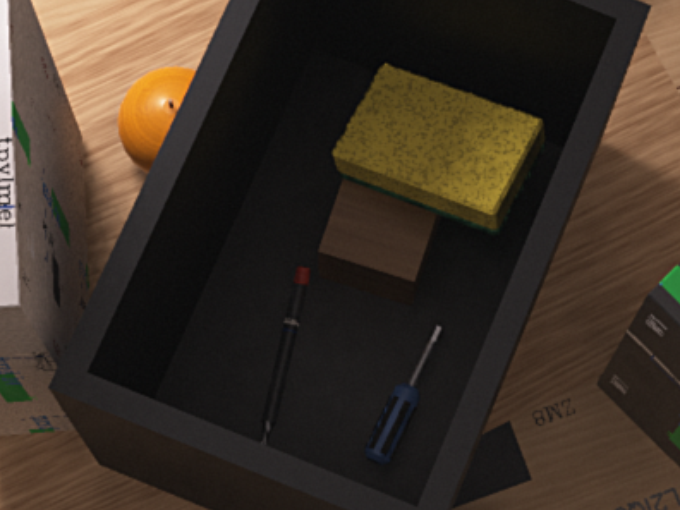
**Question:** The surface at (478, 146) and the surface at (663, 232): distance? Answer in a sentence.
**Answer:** A straight line from the surface at (478, 146) to the surface at (663, 232) would be 0.16 meters long.

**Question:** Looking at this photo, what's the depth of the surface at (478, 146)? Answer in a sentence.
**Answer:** Seen from the camera, the surface at (478, 146) lies at a depth of 1.17 meters.

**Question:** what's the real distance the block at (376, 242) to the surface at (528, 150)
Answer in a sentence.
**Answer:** The Euclidean distance from the block at (376, 242) to the surface at (528, 150) measures 0.10 meters.

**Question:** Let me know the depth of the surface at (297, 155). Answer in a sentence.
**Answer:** From the lens, the surface at (297, 155) is about 1.28 meters away.

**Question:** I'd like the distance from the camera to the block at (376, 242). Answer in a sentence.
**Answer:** From the viewpoint of this photo, the block at (376, 242) is 1.20 meters away.

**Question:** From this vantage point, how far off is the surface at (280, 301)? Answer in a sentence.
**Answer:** The distance from the camera to the surface at (280, 301) comes out to 1.25 meters.

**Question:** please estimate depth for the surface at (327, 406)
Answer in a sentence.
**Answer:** The surface at (327, 406) sits 1.24 meters from the camera.

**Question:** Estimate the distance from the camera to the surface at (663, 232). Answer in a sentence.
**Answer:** The surface at (663, 232) is at a depth of 1.27 meters.

